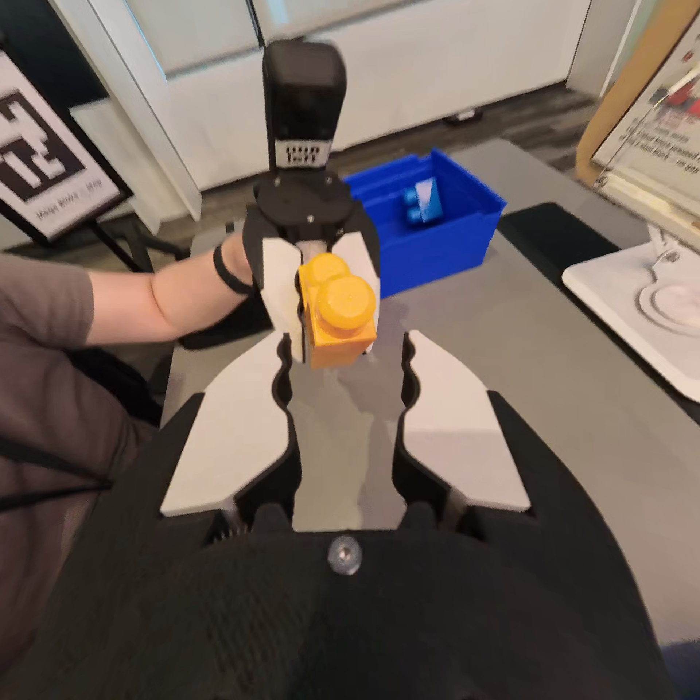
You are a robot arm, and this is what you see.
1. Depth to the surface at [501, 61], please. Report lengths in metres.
About 2.36 m
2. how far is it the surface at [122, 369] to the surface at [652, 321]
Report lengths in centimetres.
About 83 cm
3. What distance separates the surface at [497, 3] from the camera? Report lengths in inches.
About 83 in
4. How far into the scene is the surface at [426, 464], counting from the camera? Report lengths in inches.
About 3 in
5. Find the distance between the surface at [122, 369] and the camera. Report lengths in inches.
About 22 in
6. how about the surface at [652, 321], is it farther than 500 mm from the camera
No
